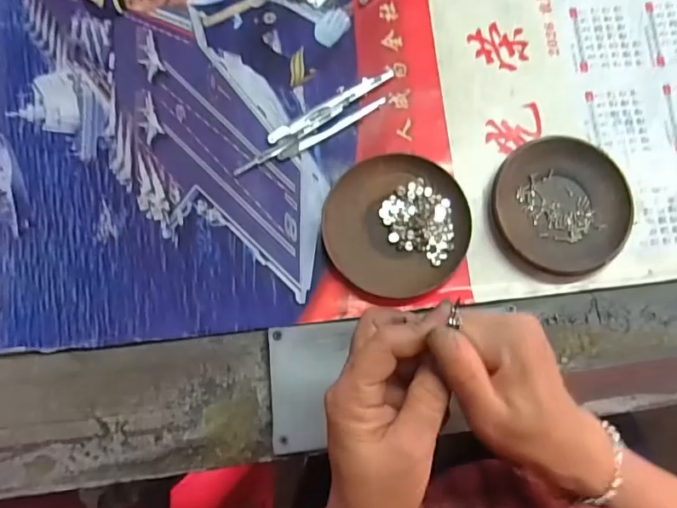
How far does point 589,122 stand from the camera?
417mm

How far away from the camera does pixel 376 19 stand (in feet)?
1.44

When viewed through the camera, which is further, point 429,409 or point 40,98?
point 40,98

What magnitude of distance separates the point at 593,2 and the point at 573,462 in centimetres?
40.5

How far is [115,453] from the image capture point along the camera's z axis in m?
0.37

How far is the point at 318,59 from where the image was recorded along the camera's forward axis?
1.418 feet

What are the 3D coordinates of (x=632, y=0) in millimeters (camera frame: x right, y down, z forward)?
(271, -232, 440)

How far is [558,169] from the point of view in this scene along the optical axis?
0.40m

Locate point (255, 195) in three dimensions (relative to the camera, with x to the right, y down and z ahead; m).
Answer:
(-0.066, -0.047, 0.408)

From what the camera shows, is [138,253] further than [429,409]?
Yes

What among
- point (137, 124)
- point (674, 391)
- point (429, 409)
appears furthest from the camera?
point (137, 124)

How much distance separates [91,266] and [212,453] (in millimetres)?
175

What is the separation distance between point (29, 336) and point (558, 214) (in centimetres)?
43.1

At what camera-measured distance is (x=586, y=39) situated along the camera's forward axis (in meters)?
0.43

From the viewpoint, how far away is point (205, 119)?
1.386 feet

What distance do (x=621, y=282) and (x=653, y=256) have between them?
3.8cm

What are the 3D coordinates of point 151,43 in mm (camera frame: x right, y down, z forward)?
(-158, -178, 438)

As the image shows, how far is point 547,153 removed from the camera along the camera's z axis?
1.317ft

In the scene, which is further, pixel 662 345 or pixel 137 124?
pixel 137 124

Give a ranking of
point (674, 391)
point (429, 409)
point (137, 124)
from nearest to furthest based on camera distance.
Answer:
1. point (429, 409)
2. point (674, 391)
3. point (137, 124)

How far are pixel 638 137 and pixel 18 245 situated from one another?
52.4 centimetres

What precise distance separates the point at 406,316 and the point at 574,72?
301 millimetres

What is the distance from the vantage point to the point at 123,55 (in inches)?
17.20
